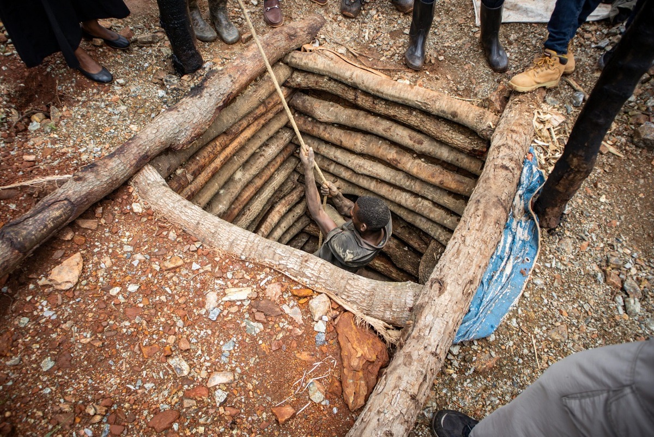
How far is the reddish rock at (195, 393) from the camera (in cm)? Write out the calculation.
Opposite edges: (184, 395), (208, 390)
True size ≈ 14.5 cm
Size in the image = √((208 - 184)² + (395 - 390)²) = 25 px
Focal length ≈ 380 px
Depth = focal length × true size / size in the image = 380 × 14.5 / 25 = 220.4 cm
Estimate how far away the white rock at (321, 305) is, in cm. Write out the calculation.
Opposite edges: (310, 312), (330, 300)
True size ≈ 15.7 cm
Size in the image = √((330 - 310)² + (312 - 300)²) = 23 px
Depth = focal length × true size / size in the image = 380 × 15.7 / 23 = 259.4 cm
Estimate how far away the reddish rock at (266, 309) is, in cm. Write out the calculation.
Opposite edges: (254, 301), (280, 314)
True size ≈ 20.2 cm
Size in the image = √((280 - 254)² + (314 - 301)²) = 29 px
Depth = focal length × true size / size in the image = 380 × 20.2 / 29 = 264.7 cm
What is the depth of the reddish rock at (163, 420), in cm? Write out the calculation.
Opposite edges: (176, 410), (157, 432)
True size ≈ 16.5 cm
Size in the image = √((176 - 157)² + (432 - 410)²) = 29 px
Depth = focal length × true size / size in the image = 380 × 16.5 / 29 = 216.2 cm
